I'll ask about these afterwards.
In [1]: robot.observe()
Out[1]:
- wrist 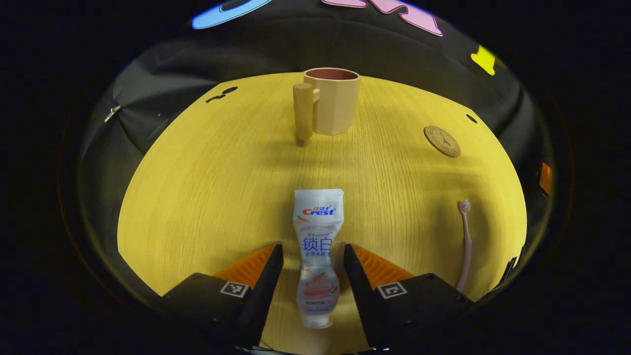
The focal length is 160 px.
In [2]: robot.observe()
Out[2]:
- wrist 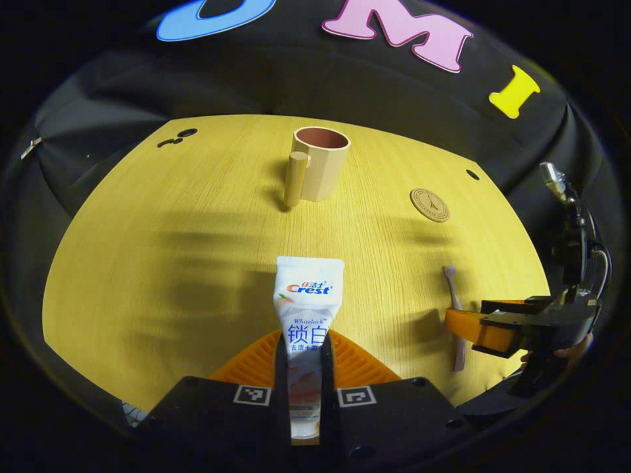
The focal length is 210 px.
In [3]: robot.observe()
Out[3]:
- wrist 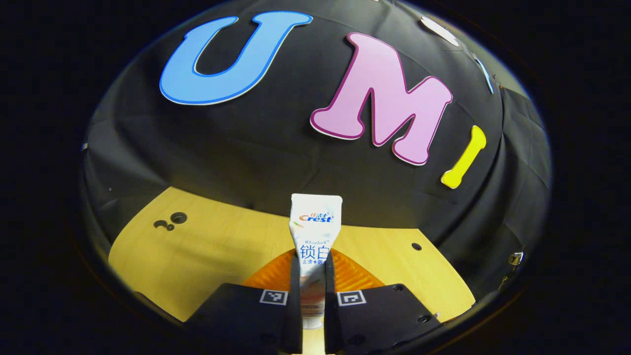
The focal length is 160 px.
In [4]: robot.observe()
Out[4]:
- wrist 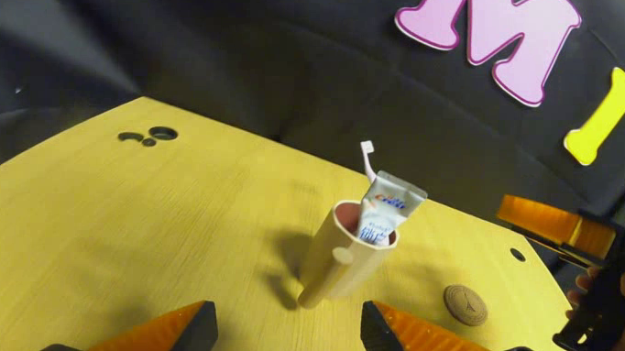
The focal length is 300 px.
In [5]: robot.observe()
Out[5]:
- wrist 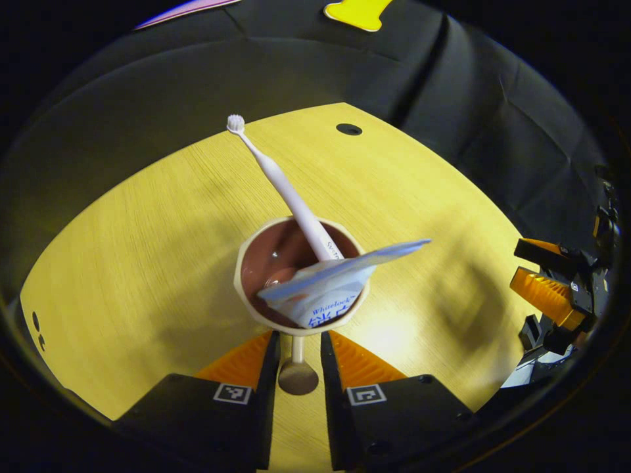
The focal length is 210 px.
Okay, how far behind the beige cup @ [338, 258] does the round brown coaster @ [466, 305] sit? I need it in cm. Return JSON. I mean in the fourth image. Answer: {"value_cm": 13.1}
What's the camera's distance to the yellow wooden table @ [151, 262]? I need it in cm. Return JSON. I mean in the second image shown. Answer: {"value_cm": 18.4}
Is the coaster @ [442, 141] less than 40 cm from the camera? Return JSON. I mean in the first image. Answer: {"value": true}
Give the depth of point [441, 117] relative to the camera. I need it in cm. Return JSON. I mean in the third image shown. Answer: {"value_cm": 28.8}
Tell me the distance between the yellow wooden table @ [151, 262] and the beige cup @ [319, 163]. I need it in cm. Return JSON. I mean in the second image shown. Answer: {"value_cm": 23.3}
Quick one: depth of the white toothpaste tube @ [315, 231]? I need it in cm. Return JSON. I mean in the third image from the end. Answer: {"value_cm": 11.6}
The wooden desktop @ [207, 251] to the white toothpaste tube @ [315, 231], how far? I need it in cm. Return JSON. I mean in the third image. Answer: {"value_cm": 26.9}
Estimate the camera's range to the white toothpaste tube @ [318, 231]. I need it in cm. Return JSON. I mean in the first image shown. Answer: {"value_cm": 11.4}
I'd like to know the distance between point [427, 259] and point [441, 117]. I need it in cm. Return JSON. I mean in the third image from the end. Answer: {"value_cm": 50.4}
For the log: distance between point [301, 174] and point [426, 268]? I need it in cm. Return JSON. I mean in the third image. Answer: {"value_cm": 50.1}
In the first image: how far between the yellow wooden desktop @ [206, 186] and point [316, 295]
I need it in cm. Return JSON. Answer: {"value_cm": 17.9}
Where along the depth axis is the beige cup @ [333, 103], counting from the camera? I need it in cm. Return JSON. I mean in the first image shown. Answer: {"value_cm": 16.0}
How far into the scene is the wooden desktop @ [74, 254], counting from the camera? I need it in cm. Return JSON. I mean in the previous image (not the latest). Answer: {"value_cm": 21.2}
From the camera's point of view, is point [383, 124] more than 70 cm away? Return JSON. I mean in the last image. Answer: {"value": false}
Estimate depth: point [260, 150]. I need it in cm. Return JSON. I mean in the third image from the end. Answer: {"value_cm": 32.7}
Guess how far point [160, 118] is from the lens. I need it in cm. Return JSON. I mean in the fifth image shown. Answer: {"value_cm": 20.4}
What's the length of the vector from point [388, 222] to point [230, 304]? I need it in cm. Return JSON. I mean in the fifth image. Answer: {"value_cm": 21.8}
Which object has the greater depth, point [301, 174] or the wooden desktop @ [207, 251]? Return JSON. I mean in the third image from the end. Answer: {"value": "point [301, 174]"}
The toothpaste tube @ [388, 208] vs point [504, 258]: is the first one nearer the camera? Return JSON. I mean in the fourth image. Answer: {"value": true}
